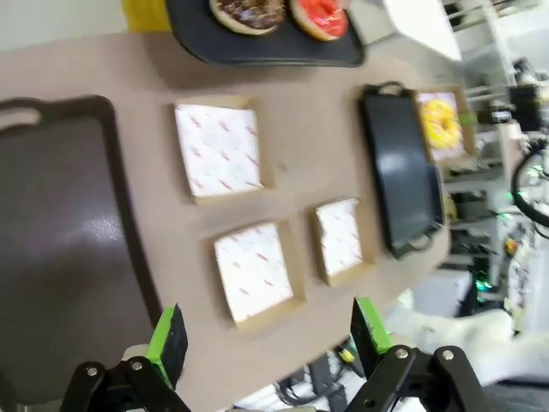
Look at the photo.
[request] Could you estimate how far the spot at pixel (53, 47) is from the camera?
(a) 25.0 in (b) 11.9 in
[reply] (b) 11.9 in
[request] Kindly provide the distance between the spot at pixel (53, 47) and the spot at pixel (82, 212).
(a) 9.2 in (b) 4.2 in (c) 6.2 in
[reply] (a) 9.2 in
[request] Please identify which of the spot at pixel (82, 212) and the spot at pixel (306, 163) is nearest the camera.
(a) the spot at pixel (82, 212) (b) the spot at pixel (306, 163)
[reply] (a) the spot at pixel (82, 212)
[request] Which sits closer to the camera, the spot at pixel (199, 245) or the spot at pixel (286, 389), in this frame?
(a) the spot at pixel (199, 245) (b) the spot at pixel (286, 389)
[reply] (a) the spot at pixel (199, 245)
[request] I need the depth offset of the spot at pixel (289, 395) relative to the spot at pixel (232, 365), please.
(a) 8.8 in (b) 4.1 in
[reply] (a) 8.8 in
[request] What is the true 3D distance from the spot at pixel (199, 245) to the spot at pixel (232, 365)?
(a) 17.6 in (b) 7.8 in (c) 5.2 in (d) 11.7 in
[reply] (b) 7.8 in
